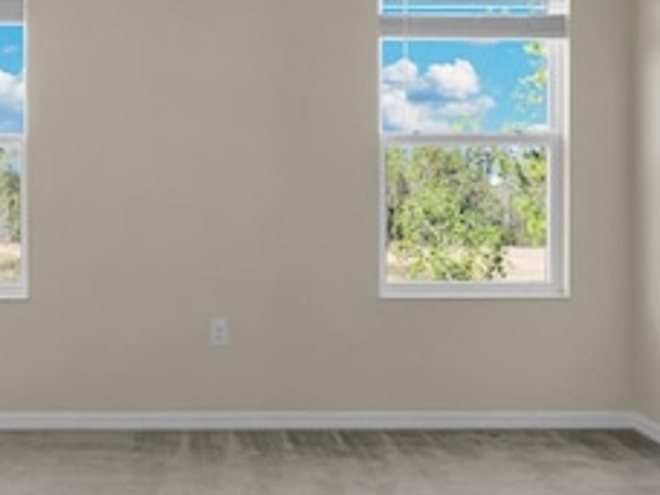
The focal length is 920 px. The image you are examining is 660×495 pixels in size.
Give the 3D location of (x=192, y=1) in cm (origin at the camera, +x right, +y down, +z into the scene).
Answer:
(-66, -118, 428)

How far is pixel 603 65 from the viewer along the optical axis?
454 cm

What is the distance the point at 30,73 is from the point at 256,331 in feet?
5.36

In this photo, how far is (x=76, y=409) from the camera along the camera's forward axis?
4.31 meters

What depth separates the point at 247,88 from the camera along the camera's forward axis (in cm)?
433

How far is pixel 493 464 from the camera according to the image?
12.9 feet

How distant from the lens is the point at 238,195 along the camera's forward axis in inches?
171

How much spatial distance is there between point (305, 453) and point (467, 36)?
210 centimetres

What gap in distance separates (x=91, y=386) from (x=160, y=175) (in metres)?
1.06

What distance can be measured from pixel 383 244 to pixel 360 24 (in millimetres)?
1056

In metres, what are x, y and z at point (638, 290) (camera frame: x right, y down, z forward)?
(1.43, 0.20, 4.57)

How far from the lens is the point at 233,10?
430 centimetres

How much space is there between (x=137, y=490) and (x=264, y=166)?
5.42 feet

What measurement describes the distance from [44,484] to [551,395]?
7.98 feet

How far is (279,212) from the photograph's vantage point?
14.4 feet

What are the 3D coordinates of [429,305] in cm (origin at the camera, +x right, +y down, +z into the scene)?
(46, 27, 451)

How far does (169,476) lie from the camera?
362 centimetres

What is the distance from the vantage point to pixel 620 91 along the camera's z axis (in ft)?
15.0
